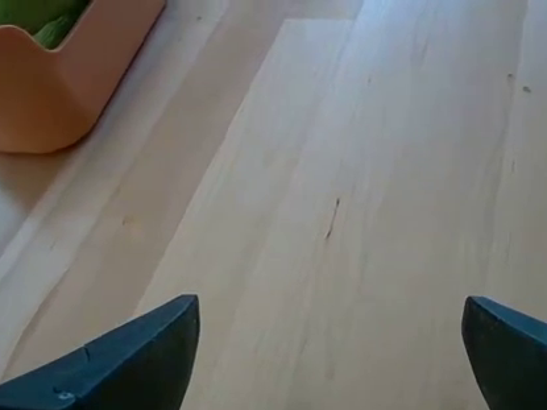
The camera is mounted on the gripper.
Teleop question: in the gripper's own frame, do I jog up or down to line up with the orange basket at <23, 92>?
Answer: up
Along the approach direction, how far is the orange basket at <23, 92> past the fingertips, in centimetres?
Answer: 13.0 centimetres
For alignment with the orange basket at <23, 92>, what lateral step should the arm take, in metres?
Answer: 0.148 metres to the left
